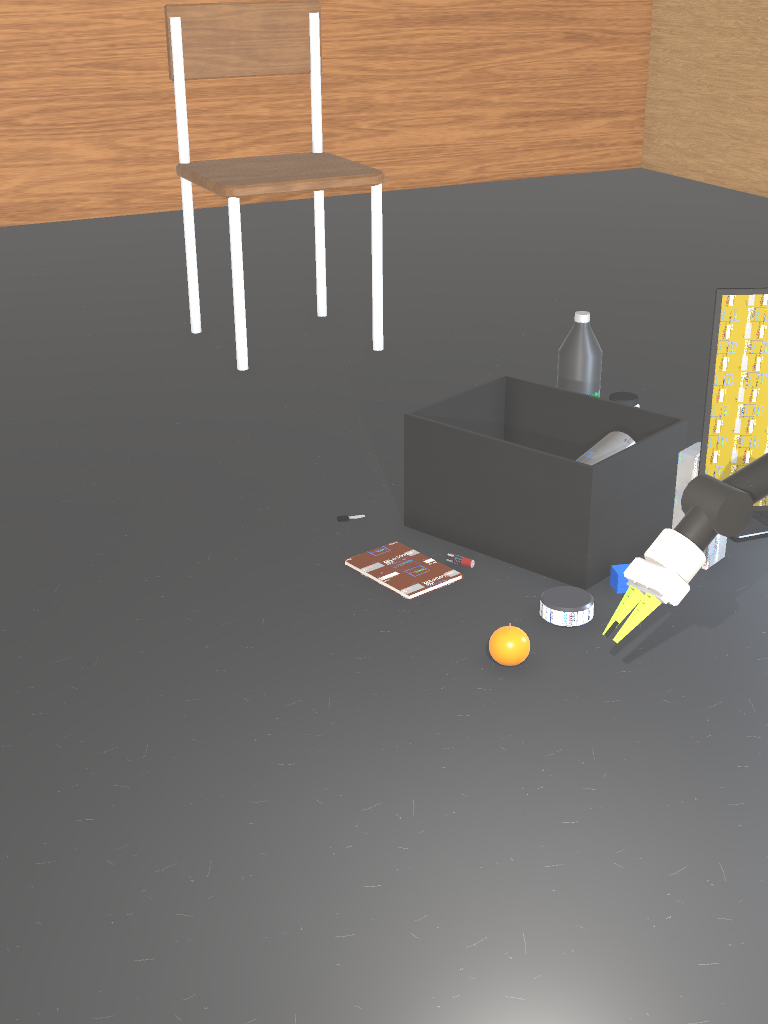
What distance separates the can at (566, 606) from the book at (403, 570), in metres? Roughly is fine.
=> about 0.3 m
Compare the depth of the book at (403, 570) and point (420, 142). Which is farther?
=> point (420, 142)
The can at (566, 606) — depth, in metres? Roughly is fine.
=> about 2.0 m
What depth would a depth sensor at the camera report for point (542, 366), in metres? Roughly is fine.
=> about 3.3 m
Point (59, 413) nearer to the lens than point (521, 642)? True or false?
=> false
